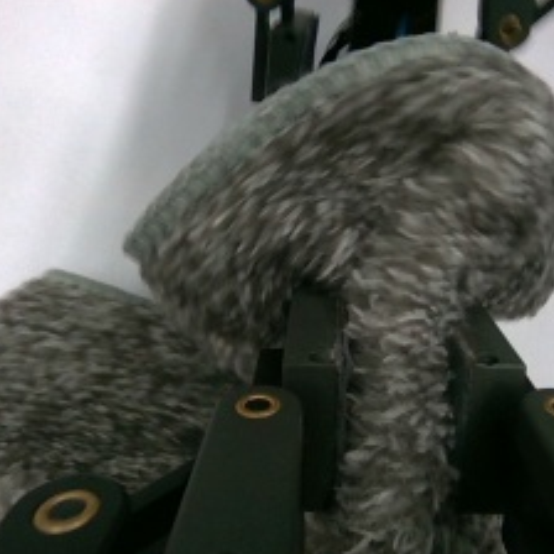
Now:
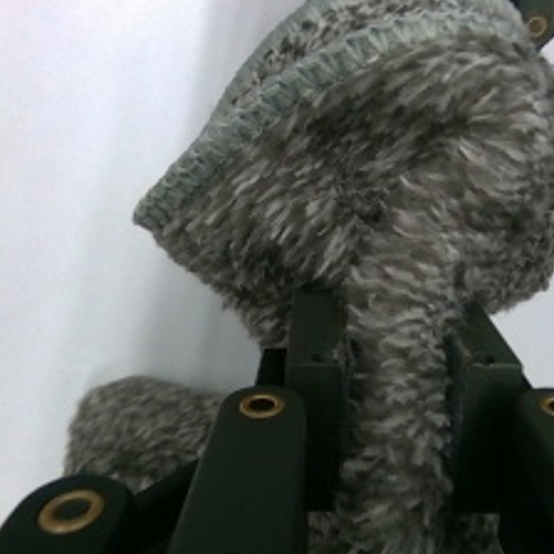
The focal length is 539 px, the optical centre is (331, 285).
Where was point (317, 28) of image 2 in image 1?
moved
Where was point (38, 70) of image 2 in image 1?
out of view
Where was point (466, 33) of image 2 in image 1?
moved
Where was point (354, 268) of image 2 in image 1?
moved
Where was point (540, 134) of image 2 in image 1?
moved
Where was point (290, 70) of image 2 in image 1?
moved
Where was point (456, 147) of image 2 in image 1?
moved
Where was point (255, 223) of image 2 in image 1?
moved
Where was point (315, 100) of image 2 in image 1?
moved
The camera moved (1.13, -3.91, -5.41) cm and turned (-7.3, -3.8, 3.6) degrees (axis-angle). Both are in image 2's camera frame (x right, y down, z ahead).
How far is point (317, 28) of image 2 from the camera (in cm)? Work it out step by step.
Same point in image 1: it moved, so can't triangulate
Depth by eye ≈ 8.8 cm
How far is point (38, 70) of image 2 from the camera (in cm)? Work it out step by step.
Same point in image 1: out of view, so can't triangulate
Depth by eye ≈ 25.0 cm
